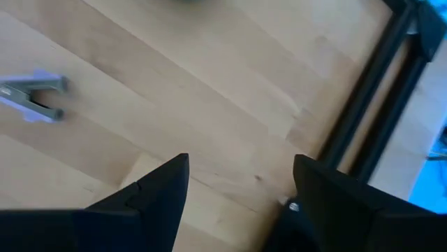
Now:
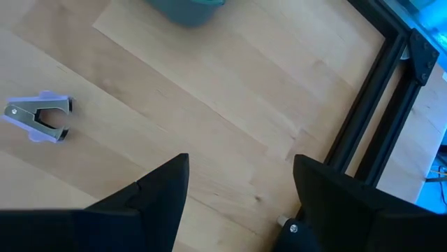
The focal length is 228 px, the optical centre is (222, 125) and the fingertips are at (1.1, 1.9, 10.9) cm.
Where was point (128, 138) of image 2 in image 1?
[126, 119]
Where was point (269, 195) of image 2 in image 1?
[270, 174]
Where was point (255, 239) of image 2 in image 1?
[255, 218]
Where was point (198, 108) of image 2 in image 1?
[196, 87]
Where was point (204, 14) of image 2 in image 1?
out of view
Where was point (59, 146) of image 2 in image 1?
[55, 126]
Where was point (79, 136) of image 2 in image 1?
[75, 116]
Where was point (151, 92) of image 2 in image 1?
[148, 70]
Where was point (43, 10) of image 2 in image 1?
out of view
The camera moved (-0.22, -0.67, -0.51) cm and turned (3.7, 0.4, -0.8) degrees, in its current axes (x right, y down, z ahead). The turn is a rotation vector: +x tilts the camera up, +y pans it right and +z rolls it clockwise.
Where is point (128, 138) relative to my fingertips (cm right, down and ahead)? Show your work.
Same point in image 1: (126, 119)
Lens distortion: small
With the camera's turn undone = (126, 119) rotated by (-3.7, -0.4, 0.8) degrees = (124, 132)
Disparity in y = 132 - 138 = -6 px, too small to triangulate
Depth ≈ 23.5 cm
Right of the camera = (x - centre x) × depth / focal length = (128 - 222) × 23.5 / 228 = -9.7 cm
Down from the camera = (y - centre y) × depth / focal length = (138 - 125) × 23.5 / 228 = 1.3 cm
Offset = (right, down, depth) - fingertips = (-9.7, 1.3, 23.5) - (1.1, 1.9, 10.9) = (-10.8, -0.6, 12.6) cm
Would closing now pinch that exact spot? no
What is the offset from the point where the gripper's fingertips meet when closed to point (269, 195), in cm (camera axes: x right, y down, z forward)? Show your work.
Same point in image 1: (270, 174)
Lens distortion: small
With the camera's turn undone = (270, 174) rotated by (-3.7, -0.4, 0.8) degrees = (268, 190)
Disparity in y = 190 - 195 = -5 px, too small to triangulate
Depth ≈ 27.7 cm
Right of the camera = (x - centre x) × depth / focal length = (269 - 222) × 27.7 / 228 = 5.7 cm
Down from the camera = (y - centre y) × depth / focal length = (195 - 125) × 27.7 / 228 = 8.5 cm
Offset = (right, down, depth) - fingertips = (5.7, 8.5, 27.7) - (1.1, 1.9, 10.9) = (4.6, 6.6, 16.8) cm
Would closing now pinch that exact spot? no
